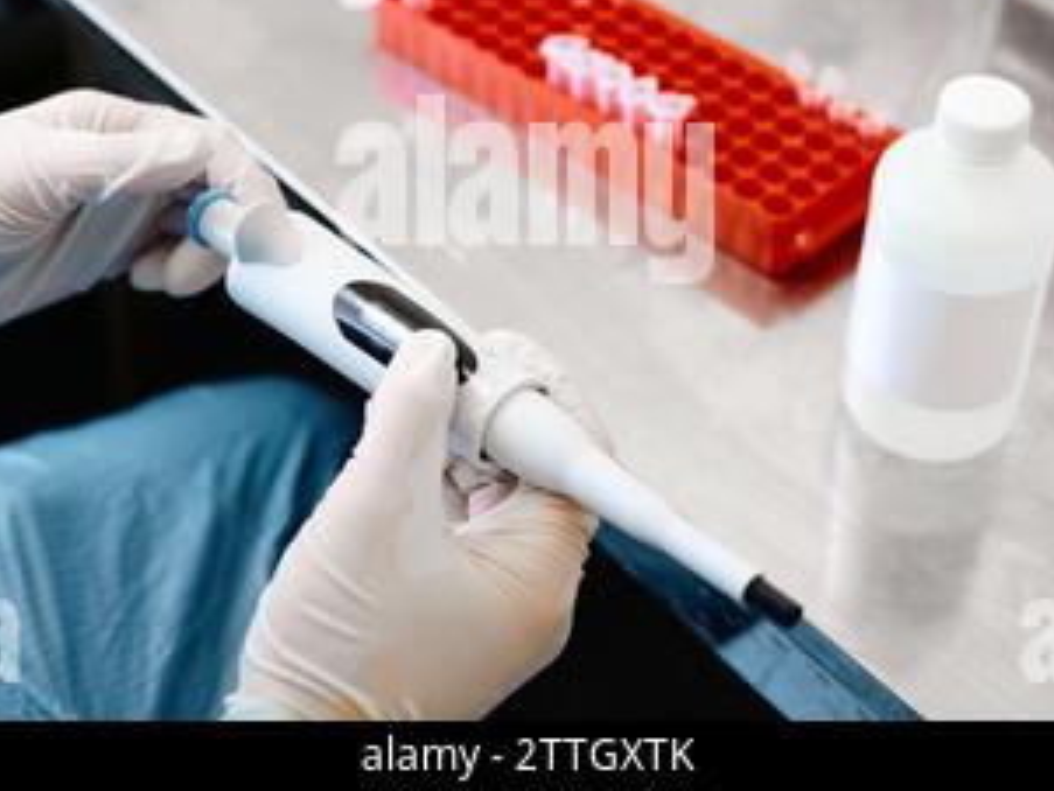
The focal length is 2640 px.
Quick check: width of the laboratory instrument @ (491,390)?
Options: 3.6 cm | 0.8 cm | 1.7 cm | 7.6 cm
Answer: 3.6 cm
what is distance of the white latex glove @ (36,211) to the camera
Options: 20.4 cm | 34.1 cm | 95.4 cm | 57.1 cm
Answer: 95.4 cm
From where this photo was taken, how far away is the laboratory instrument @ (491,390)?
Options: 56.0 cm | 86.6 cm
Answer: 86.6 cm
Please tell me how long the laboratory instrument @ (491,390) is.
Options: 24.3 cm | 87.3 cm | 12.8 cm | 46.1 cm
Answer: 24.3 cm
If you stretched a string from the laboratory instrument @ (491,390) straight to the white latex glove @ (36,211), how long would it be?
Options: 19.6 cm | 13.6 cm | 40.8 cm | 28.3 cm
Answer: 19.6 cm
